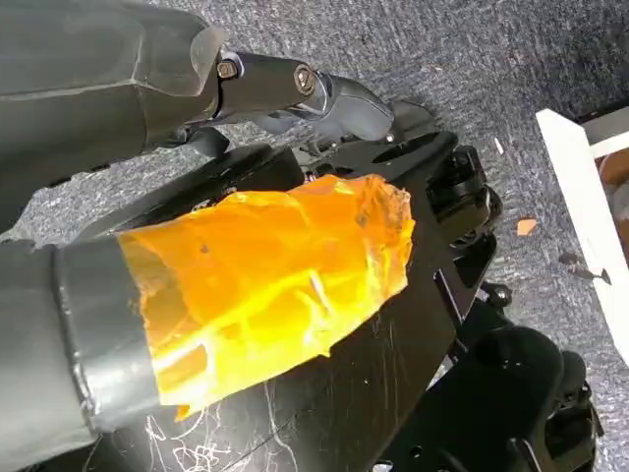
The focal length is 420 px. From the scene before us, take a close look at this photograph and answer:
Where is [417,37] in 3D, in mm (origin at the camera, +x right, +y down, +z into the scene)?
(131, -254, 548)

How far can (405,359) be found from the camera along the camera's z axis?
185 millimetres

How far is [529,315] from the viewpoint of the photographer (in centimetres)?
67.0

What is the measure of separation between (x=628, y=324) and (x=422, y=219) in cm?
48.5

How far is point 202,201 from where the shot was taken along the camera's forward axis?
0.134 meters

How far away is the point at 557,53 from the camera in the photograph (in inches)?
20.33

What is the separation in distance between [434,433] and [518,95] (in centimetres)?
44.9

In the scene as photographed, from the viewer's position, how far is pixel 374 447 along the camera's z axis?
168 mm

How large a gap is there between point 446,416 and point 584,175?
33.8 cm

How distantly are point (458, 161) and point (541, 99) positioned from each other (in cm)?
36.8

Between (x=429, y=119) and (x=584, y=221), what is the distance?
22.9cm

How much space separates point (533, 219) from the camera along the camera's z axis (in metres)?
0.608

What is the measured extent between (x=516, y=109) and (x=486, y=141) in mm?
51

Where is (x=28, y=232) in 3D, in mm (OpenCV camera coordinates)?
(-652, -8, 904)

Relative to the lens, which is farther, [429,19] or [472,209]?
[429,19]

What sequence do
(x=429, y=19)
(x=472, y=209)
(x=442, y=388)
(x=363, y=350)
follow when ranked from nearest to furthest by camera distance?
1. (x=363, y=350)
2. (x=472, y=209)
3. (x=442, y=388)
4. (x=429, y=19)

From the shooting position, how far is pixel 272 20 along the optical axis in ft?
1.906

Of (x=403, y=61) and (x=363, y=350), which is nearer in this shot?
(x=363, y=350)

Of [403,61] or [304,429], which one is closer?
[304,429]

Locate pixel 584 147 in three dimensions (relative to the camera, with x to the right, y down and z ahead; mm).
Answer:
(269, -89, 438)

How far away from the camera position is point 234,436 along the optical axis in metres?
0.136

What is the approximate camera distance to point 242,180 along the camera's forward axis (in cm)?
14.2

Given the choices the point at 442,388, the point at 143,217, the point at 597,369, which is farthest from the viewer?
the point at 597,369
